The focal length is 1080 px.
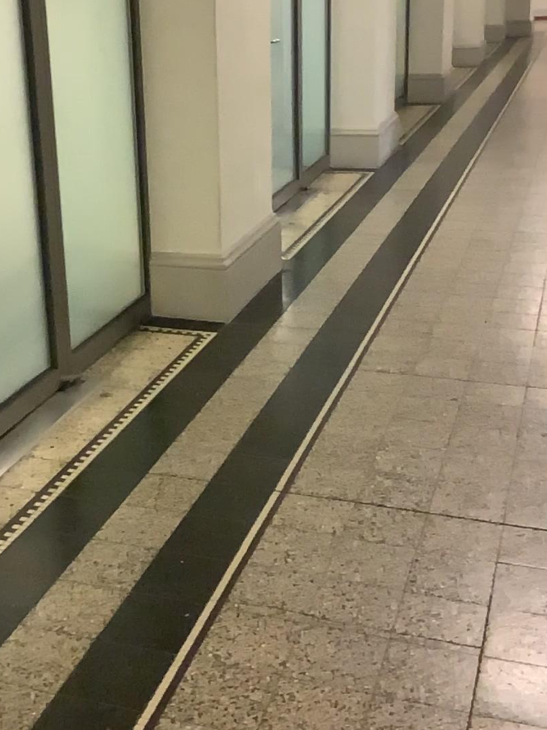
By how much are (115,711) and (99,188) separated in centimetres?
250

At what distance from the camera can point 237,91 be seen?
4479 millimetres

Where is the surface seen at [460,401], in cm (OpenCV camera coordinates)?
(64, 12, 382)

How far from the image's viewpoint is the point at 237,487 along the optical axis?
10.6ft

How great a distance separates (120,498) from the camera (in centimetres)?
318

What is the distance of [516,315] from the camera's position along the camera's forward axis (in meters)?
4.65

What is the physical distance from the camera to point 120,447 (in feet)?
11.5

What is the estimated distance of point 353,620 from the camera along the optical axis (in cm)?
262

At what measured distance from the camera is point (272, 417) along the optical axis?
371cm

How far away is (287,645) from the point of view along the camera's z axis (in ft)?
8.30

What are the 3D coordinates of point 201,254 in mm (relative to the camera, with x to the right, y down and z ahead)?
(-306, -470, 4587)

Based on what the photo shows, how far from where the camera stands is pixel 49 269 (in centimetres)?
382

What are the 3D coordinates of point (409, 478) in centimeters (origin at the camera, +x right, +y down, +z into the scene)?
(40, 33, 329)
